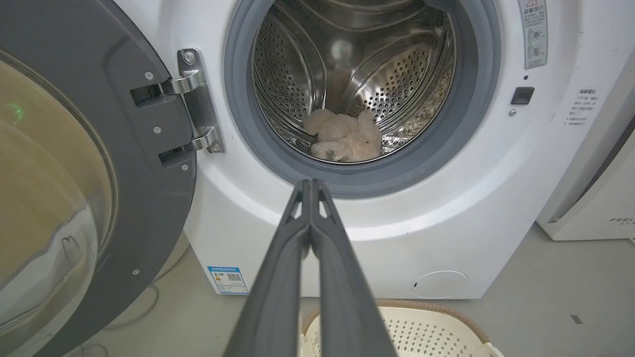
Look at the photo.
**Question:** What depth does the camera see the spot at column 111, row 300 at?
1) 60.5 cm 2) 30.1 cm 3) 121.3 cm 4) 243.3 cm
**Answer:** 2)

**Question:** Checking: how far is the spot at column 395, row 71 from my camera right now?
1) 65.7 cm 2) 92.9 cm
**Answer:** 1)

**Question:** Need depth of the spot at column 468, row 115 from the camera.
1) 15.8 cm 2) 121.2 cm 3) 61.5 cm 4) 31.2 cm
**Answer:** 4)

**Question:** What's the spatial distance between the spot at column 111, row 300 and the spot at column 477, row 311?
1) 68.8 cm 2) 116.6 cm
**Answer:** 1)

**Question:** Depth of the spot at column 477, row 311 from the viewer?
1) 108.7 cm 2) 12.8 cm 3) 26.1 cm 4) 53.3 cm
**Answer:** 4)

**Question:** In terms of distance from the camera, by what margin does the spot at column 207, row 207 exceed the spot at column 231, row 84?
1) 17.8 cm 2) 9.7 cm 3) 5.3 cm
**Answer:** 2)

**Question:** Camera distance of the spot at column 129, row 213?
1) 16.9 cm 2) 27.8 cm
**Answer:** 2)

